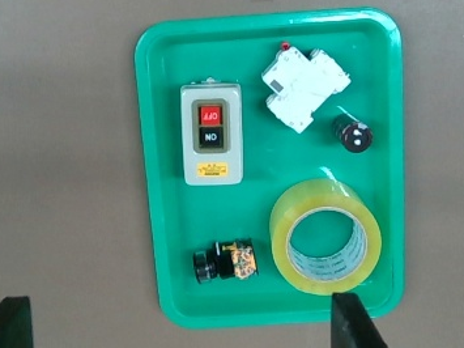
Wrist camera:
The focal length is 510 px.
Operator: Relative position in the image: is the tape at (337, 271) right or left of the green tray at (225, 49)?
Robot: Right
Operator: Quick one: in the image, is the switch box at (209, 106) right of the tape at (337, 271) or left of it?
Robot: Left
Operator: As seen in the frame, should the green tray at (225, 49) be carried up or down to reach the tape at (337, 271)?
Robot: Down
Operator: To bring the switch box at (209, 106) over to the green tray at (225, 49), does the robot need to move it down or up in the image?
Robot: Up
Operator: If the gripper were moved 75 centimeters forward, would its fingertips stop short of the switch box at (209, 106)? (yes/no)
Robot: No
